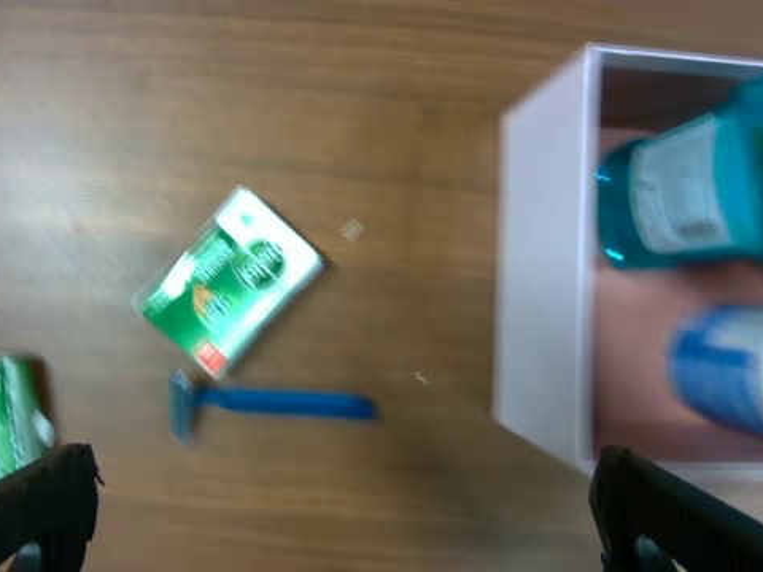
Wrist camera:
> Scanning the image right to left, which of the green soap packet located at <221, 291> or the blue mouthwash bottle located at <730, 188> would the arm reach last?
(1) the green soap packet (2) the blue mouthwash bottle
1
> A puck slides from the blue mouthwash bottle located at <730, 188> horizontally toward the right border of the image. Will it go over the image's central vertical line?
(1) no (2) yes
1
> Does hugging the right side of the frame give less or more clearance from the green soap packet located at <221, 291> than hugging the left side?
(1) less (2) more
2
